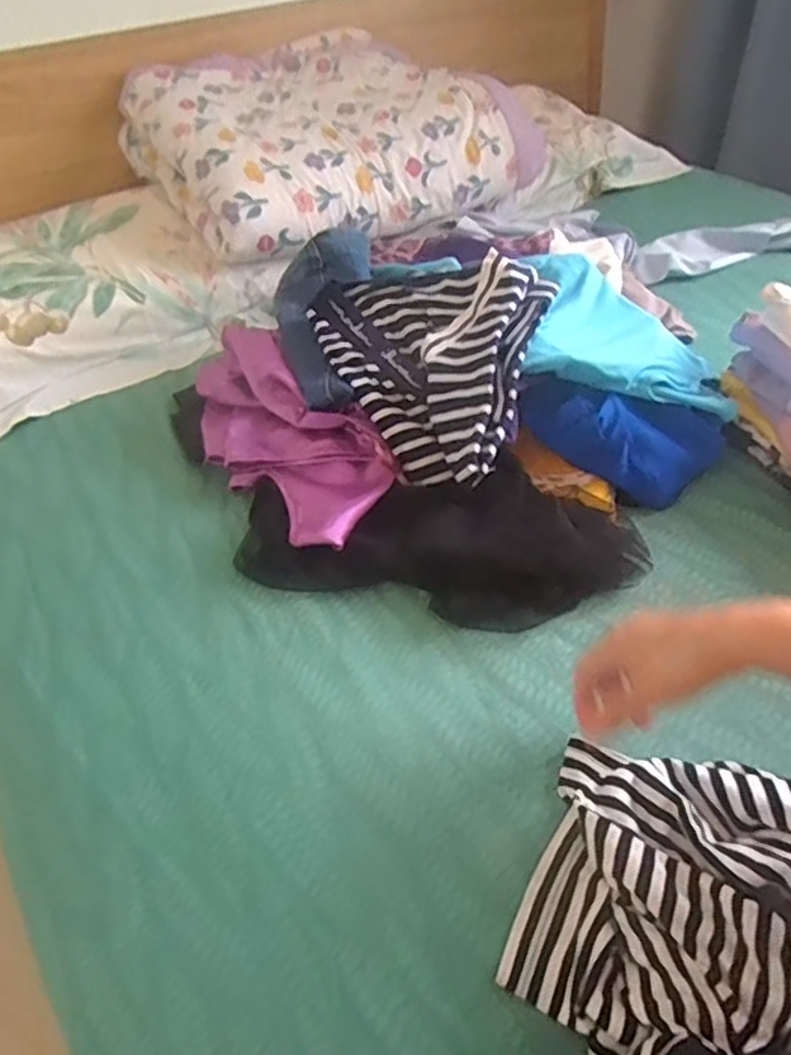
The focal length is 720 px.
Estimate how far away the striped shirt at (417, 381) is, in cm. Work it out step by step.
Edge pixels: (307, 310), (549, 309)
True size ~ 24.9 cm
Size in the image = sqrt((549 - 307)**2 + (310 - 309)**2) = 242 px
Distance = focal length * true size / size in the image = 720 * 24.9 / 242 = 74.1 cm
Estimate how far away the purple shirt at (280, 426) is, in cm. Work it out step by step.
Edge pixels: (201, 365), (365, 513)
True size ~ 23.0 cm
Size in the image = sqrt((365 - 201)**2 + (513 - 365)**2) = 221 px
Distance = focal length * true size / size in the image = 720 * 23.0 / 221 = 74.9 cm
